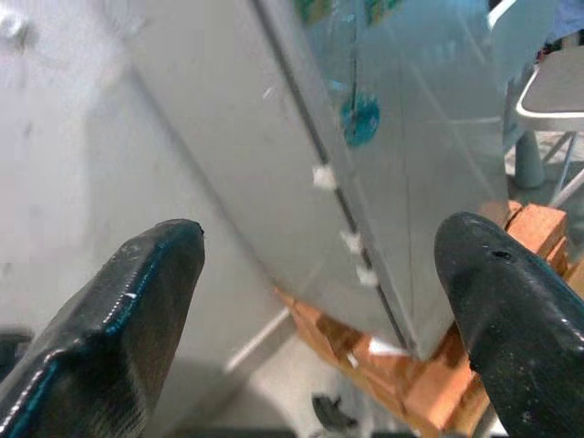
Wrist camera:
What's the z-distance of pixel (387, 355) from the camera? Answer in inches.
29.3 inches

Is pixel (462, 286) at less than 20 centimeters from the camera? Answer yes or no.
Yes

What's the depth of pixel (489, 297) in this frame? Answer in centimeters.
7.5 centimeters

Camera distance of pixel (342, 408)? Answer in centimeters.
88.7 centimeters

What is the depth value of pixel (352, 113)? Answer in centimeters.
43.5 centimeters

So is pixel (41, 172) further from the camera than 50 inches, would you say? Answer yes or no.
No

